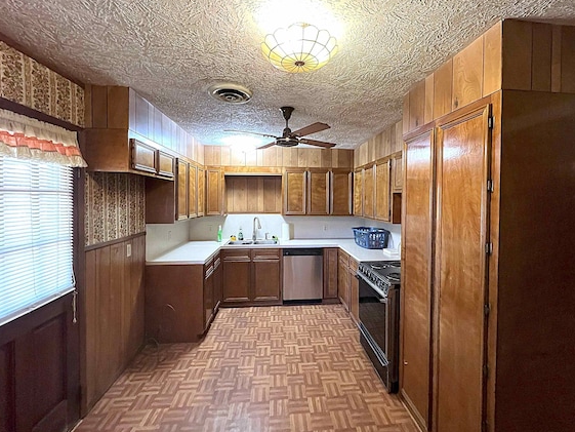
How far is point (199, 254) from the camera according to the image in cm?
368

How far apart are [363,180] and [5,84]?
11.8 ft

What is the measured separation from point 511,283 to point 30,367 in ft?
8.71

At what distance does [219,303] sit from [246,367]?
61.0 inches

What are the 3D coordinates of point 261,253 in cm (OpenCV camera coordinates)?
(-35, 54, 440)

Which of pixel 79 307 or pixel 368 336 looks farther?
pixel 368 336

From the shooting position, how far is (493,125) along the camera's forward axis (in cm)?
134

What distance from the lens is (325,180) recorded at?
4.72 m

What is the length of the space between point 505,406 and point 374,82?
1963mm

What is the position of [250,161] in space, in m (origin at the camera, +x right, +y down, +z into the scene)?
(-0.56, -0.84, 4.68)

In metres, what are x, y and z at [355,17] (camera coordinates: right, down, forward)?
(0.30, -0.88, 1.30)

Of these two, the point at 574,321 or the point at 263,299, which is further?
the point at 263,299

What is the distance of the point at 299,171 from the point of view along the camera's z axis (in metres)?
4.68

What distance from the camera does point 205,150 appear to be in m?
4.62

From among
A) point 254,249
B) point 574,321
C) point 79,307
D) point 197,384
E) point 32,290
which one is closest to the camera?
point 574,321

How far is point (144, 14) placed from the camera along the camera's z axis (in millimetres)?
1330

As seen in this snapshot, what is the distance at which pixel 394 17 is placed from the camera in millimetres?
1295

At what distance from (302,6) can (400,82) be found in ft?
3.48

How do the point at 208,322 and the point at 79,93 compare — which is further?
the point at 208,322

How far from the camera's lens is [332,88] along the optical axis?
2188 millimetres

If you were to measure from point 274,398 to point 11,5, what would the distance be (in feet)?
9.09

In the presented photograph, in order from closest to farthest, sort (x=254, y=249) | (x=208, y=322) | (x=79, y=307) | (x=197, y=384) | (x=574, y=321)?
(x=574, y=321)
(x=79, y=307)
(x=197, y=384)
(x=208, y=322)
(x=254, y=249)

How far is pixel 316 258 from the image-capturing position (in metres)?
4.40
